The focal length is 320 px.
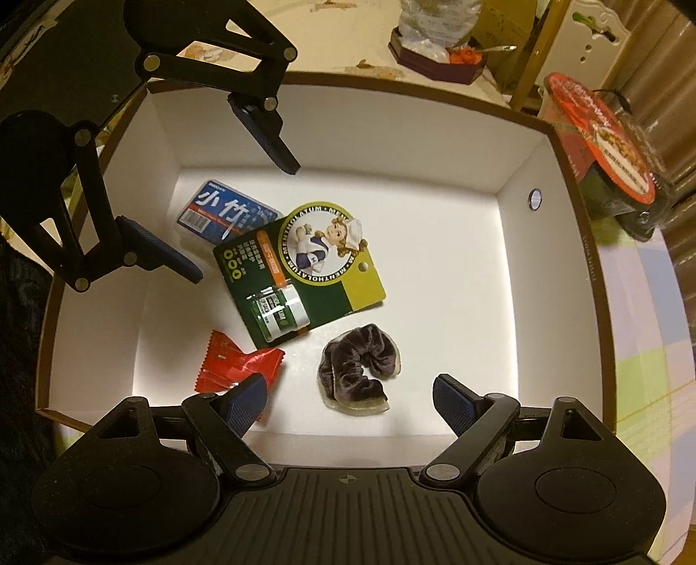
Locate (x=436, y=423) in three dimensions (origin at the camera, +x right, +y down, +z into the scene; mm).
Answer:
(72, 96, 240)

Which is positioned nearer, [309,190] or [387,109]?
[387,109]

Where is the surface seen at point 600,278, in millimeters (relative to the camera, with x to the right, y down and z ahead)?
(169, -16, 168)

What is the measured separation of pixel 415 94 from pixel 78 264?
0.776ft

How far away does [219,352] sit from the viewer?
0.729 ft

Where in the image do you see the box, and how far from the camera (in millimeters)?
(544, 183), 226 millimeters

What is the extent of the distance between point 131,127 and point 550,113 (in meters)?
0.43

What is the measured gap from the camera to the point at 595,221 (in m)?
0.32

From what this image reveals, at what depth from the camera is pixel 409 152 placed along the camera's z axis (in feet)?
0.87

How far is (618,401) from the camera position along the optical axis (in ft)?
0.84

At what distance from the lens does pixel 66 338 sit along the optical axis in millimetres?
140

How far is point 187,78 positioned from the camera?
0.10m

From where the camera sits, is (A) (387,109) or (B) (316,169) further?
(B) (316,169)

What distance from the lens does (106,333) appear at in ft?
0.61

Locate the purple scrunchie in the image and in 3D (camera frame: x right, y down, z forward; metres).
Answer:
(359, 374), at (0.009, 0.048, 0.215)

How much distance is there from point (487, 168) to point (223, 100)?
0.24 meters

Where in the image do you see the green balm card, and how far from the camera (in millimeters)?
(296,270), 243 millimeters

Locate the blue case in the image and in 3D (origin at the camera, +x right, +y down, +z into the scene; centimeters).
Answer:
[218,209], at (-10.2, -7.4, 23.9)

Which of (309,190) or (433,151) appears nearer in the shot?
(433,151)

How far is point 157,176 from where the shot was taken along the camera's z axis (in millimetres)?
236

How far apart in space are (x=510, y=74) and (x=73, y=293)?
1162 mm
